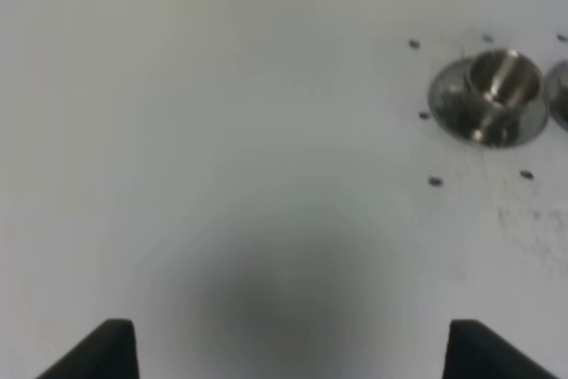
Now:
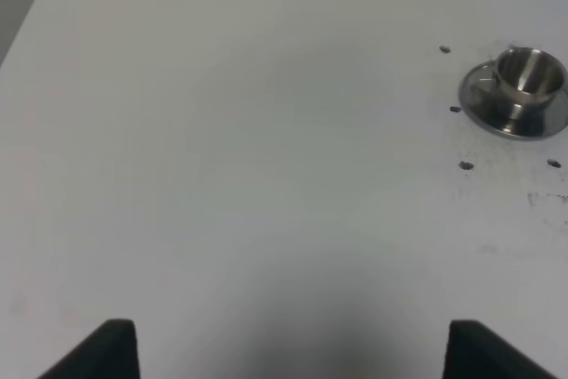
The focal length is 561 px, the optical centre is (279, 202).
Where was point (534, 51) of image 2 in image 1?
[510, 53]
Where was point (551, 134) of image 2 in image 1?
[525, 141]
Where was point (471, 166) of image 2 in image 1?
[441, 181]
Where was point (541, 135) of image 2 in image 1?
[514, 143]
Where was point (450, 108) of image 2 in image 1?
[419, 114]
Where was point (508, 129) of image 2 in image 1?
[479, 137]
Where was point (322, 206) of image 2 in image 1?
[287, 236]
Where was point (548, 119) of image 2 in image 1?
[522, 123]
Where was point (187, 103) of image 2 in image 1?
[139, 120]
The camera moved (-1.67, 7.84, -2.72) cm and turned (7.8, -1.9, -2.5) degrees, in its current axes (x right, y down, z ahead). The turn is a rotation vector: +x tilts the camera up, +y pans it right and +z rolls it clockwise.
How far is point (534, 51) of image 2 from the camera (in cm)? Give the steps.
Match in image 1: (510, 53)
Lens distortion: small
Without the rotation = (510, 53) rotated by (-7.8, 1.9, 2.5) degrees = (531, 141)
Disparity in y = 141 - 51 = 90 px
Pixels from centre = 141 - 202 = -61 px
Depth = (focal length * move down - pixels from centre * move ahead) / disparity = (561 * 7.84 - (-61) * (-2.72)) / 90 = (4398.24 - 165.92) / 90 = 4232.32 / 90 = 47.0 cm
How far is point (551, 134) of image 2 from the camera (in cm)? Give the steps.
Match in image 1: (525, 141)
Lens distortion: small
Without the rotation = (525, 141) rotated by (-7.8, 1.9, 2.5) degrees = (547, 229)
Disparity in y = 229 - 134 = 95 px
Pixels from centre = 229 - 202 = 27 px
Depth = (focal length * move down - pixels from centre * move ahead) / disparity = (561 * 7.84 - 27 * (-2.72)) / 95 = (4398.24 - (-73.44)) / 95 = 4471.68 / 95 = 47.1 cm
